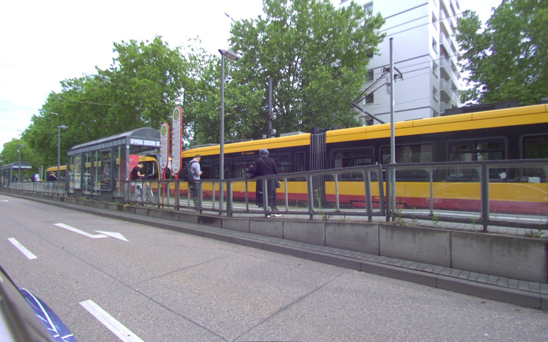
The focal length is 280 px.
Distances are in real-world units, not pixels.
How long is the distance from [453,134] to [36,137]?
60.0 metres

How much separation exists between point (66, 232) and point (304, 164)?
8.82m

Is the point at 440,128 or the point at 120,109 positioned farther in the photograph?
the point at 120,109

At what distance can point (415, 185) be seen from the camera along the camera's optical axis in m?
9.61

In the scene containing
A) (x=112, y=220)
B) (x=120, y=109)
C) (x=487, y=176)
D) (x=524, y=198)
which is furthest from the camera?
(x=120, y=109)

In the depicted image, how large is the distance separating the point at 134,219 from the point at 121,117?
27846 millimetres

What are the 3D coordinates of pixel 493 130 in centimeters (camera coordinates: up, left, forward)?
(112, -658, 837)

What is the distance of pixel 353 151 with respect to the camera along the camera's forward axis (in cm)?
1118

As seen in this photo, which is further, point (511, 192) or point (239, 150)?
point (239, 150)

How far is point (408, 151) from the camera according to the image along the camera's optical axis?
12.1m

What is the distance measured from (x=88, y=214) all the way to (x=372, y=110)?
31079mm

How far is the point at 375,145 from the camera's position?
10.6m

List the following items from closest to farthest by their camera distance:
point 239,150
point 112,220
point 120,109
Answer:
point 112,220 → point 239,150 → point 120,109

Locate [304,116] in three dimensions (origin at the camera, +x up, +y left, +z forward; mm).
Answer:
(5763, -3895, 31417)

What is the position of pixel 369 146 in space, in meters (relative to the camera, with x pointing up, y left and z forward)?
(0.85, -3.76, 10.71)

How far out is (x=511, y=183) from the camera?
26.2 feet

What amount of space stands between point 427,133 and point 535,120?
8.59 feet

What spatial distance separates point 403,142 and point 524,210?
148 inches

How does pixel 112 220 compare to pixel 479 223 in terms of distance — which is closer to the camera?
pixel 479 223

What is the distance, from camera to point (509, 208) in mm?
8031

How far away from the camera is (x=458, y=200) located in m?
8.84

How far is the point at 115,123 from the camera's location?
40.1 metres

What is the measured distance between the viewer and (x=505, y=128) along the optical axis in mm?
8158
